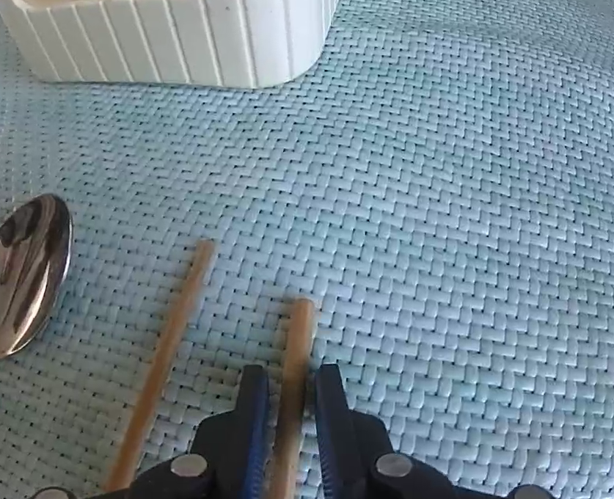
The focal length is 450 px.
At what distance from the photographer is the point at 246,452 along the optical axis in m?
0.076

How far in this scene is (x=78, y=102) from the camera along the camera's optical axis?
0.608ft

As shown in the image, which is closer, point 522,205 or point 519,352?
point 519,352

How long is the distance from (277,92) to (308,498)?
15.1cm

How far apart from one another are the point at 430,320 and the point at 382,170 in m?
0.057

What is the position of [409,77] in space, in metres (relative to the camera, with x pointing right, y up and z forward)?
(0.045, 0.074, 0.181)

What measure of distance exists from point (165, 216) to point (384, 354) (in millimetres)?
86

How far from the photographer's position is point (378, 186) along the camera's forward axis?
155 millimetres

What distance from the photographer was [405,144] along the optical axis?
0.537ft

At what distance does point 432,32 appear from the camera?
19.5 cm

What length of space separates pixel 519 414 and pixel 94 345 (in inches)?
5.20

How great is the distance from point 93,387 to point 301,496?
7.1 centimetres

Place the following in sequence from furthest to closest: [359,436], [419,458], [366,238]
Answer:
[366,238], [419,458], [359,436]

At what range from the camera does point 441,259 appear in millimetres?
141

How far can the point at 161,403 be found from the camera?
0.397 feet

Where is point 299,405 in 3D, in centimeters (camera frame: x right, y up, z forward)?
(-0.2, -4.3, 12.0)

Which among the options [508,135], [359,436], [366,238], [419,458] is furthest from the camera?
[508,135]

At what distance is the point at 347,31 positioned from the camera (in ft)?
0.649

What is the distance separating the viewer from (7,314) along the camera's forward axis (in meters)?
0.122

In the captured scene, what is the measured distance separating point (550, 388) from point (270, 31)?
0.509 feet

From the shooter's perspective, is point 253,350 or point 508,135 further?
point 508,135

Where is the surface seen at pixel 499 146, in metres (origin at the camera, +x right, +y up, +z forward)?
(0.076, 0.041, 0.164)

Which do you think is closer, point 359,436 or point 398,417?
point 359,436
